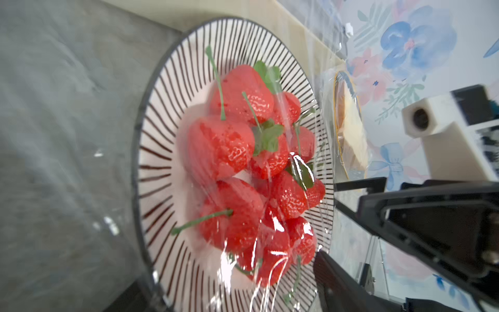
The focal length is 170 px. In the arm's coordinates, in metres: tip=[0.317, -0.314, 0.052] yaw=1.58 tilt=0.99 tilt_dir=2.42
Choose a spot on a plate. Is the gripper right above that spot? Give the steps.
Plate: pixel (184, 94)
Spot straight below the gripper: (237, 254)
Offset right in the picture ≈ -0.034 m
Offset up in the picture ≈ 0.082 m
Picture right, in the arm's axes = (cos(yaw), sin(yaw)) = (cos(1.58), sin(1.58)) = (-0.009, 1.000)
Picture up, in the arm's axes = (-sin(yaw), cos(yaw)) = (-1.000, -0.009)
Move = offset right × picture right + offset up × picture up = -0.034 × (-0.009, 1.000) + 0.082 × (-1.000, -0.009) = (-0.082, -0.035) m
Target = tip + move = (0.317, -0.314) + (-0.082, -0.035) = (0.235, -0.349) m
Distance to move = √((-0.082)² + (-0.035)²) = 0.089 m
Lined up (within 0.02 m)? 0.089 ≥ 0.02, so no
